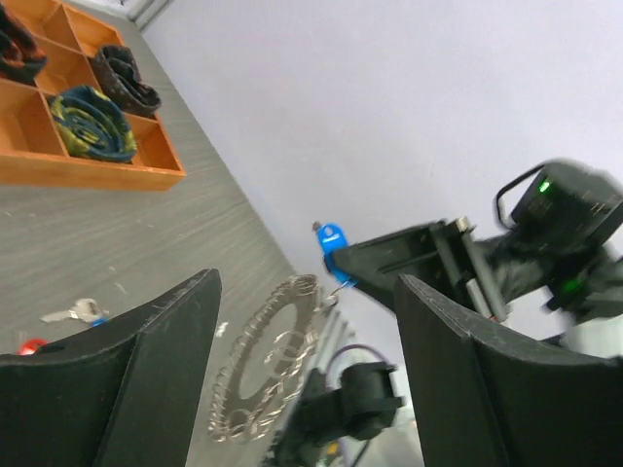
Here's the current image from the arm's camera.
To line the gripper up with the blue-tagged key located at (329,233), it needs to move 0.6 in right.
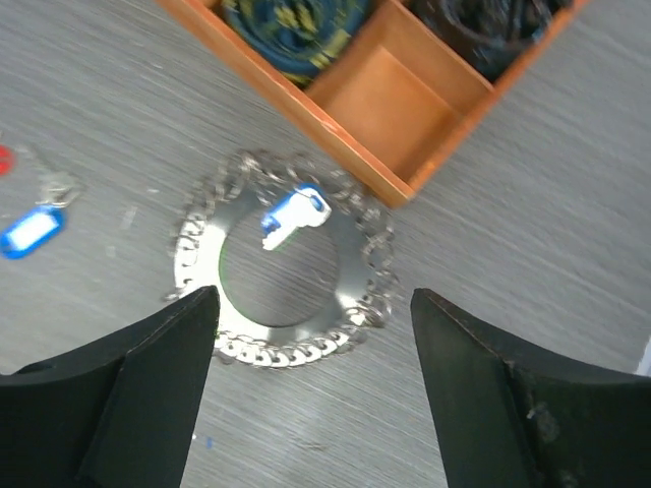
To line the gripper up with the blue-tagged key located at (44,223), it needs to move 7.4 in left.
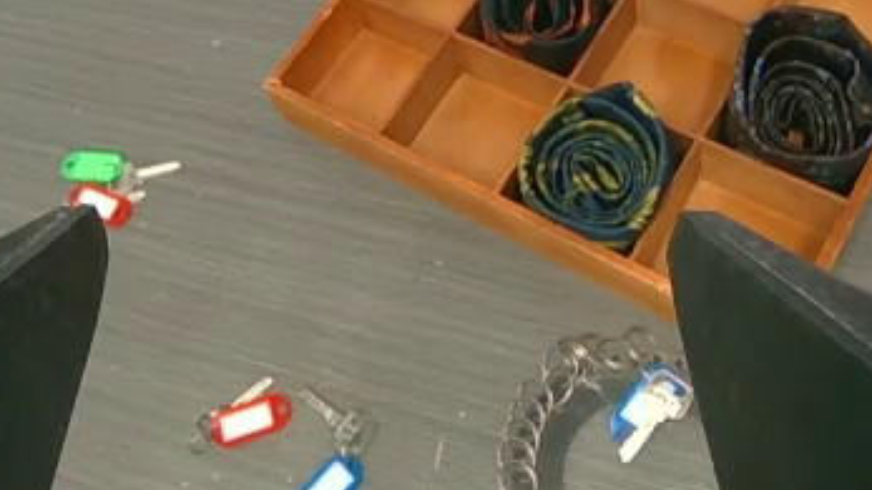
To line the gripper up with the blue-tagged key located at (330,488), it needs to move 1.4 in left.
